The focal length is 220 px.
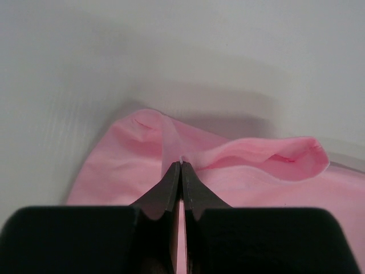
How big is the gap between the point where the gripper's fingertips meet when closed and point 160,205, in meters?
0.071

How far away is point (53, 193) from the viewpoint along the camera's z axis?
21.8 cm

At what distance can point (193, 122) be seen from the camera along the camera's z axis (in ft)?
0.770

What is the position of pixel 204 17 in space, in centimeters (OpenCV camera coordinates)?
(2.1, -12.4, 22.4)

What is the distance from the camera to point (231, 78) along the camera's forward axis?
0.781 ft

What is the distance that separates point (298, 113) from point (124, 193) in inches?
8.51

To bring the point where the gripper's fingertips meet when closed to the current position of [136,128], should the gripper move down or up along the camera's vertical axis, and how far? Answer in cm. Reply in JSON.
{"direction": "up", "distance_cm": 2.9}

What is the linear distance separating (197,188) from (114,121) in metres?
0.149

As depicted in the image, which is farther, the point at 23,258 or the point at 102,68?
the point at 102,68

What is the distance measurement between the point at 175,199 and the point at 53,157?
0.178m

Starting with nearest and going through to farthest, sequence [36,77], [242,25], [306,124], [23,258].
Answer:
[23,258], [36,77], [242,25], [306,124]

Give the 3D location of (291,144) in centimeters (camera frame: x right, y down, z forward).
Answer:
(11.2, 0.4, 23.3)

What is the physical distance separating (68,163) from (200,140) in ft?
0.432

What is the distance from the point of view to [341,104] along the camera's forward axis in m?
0.270

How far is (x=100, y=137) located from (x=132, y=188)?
0.199 ft

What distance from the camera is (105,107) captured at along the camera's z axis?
21.7cm

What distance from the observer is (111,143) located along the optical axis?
21.9cm

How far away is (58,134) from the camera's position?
0.212m

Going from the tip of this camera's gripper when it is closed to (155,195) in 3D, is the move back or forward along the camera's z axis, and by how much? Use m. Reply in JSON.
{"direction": "back", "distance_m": 0.061}

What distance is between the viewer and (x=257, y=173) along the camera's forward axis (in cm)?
23.4

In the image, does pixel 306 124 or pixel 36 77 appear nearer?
pixel 36 77

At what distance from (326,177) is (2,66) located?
357mm

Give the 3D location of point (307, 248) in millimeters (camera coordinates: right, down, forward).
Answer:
(16, 14, 29)

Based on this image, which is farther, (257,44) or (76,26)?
(257,44)

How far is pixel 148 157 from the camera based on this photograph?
0.742 feet

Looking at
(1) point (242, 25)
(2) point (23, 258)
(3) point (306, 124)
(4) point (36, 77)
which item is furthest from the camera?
(3) point (306, 124)

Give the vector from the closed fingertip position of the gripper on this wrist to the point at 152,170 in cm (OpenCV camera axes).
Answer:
(-3.0, 1.3, 8.0)
